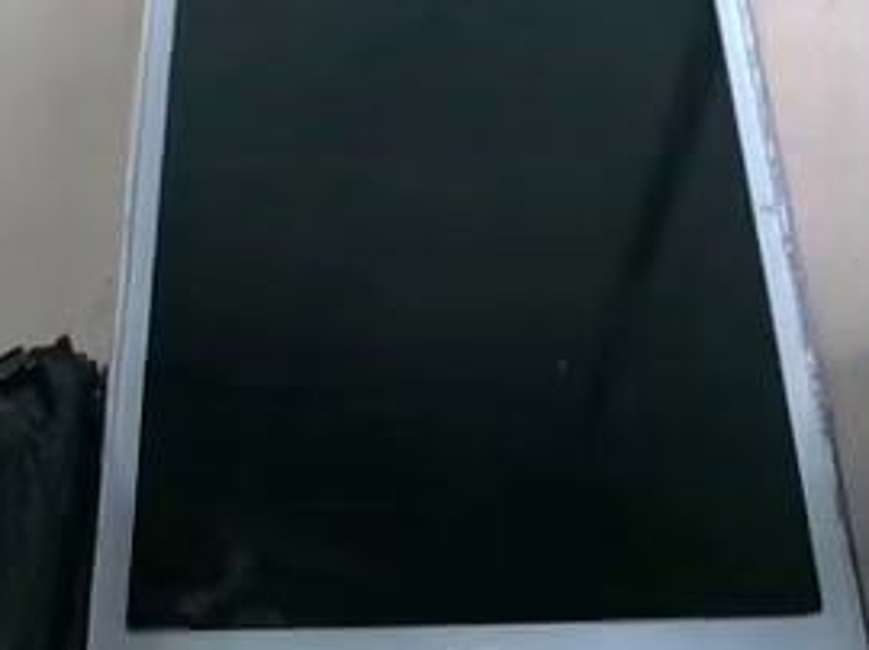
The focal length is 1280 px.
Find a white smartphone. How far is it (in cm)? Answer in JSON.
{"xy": [477, 584], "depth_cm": 9.0}
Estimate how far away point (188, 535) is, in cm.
8.9
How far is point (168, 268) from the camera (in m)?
0.101
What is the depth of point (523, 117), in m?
0.108
